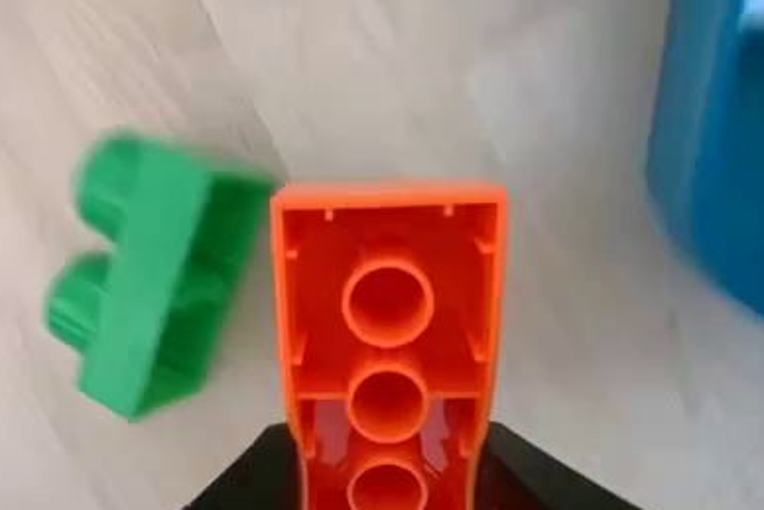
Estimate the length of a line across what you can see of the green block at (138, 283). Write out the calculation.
Actual size ≈ 6.4 cm
Endpoints: (95, 401), (189, 150)
Size in the image = √((189 - 95)² + (401 - 150)²) = 268 px
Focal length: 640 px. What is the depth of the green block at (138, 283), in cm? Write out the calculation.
Depth = focal length × actual size / size in the image = 640 × 6.4 / 268 = 15.3 cm
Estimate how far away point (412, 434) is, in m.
0.093
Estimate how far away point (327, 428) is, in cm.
10.3
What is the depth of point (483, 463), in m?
0.093
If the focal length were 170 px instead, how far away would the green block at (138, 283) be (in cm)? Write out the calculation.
Depth = focal length × actual size / size in the image = 170 × 6.4 / 268 = 4.1 cm
